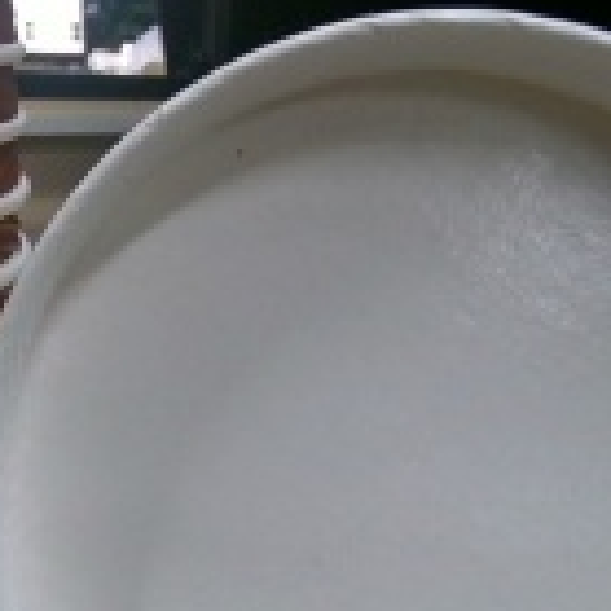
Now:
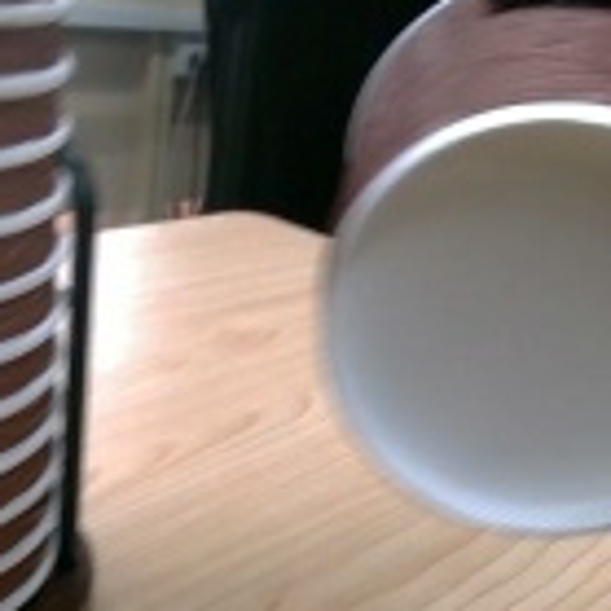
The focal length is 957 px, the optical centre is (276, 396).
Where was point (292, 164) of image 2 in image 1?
hidden
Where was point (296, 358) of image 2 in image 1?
hidden
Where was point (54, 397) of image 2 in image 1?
hidden
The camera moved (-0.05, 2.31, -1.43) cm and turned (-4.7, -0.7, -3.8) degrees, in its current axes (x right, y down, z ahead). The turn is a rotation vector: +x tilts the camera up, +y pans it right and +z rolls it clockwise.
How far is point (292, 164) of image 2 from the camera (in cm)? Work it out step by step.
In image 1: hidden, so can't triangulate
Depth by eye ≈ 163.8 cm
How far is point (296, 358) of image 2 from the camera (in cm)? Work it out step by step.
In image 1: hidden, so can't triangulate
Depth by eye ≈ 47.0 cm
